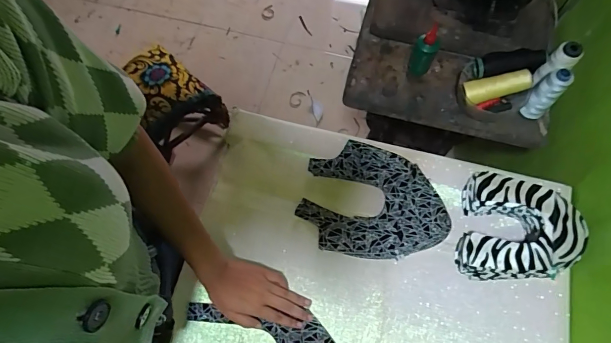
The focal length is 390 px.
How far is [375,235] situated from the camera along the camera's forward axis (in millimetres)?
628

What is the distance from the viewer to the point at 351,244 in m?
0.628

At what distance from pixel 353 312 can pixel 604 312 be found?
34.7cm

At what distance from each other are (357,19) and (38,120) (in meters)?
1.710

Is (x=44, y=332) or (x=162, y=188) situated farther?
(x=162, y=188)

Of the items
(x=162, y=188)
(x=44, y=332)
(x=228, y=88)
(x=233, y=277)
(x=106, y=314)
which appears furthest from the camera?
(x=228, y=88)

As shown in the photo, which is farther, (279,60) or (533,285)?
(279,60)

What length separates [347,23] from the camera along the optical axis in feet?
5.844

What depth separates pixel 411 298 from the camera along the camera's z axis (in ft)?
2.000

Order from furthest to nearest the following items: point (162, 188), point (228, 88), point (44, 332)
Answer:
point (228, 88) → point (162, 188) → point (44, 332)

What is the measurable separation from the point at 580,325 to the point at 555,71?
1.325ft

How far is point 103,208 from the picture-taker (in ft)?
0.887

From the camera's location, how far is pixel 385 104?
75.6 centimetres

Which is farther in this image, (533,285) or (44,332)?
(533,285)

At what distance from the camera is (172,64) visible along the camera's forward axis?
4.120 ft

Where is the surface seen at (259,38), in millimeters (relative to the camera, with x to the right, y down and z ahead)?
(-209, -599, 1746)

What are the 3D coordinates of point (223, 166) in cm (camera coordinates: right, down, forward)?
(-14.9, -0.9, 70.1)

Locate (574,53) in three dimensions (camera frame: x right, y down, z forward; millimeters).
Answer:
(452, -199, 651)

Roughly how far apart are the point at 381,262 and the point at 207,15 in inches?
61.12

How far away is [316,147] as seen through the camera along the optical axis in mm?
698

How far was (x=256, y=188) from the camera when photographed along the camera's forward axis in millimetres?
684

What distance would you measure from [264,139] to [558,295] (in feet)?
1.773

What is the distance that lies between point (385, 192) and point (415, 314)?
0.197 metres
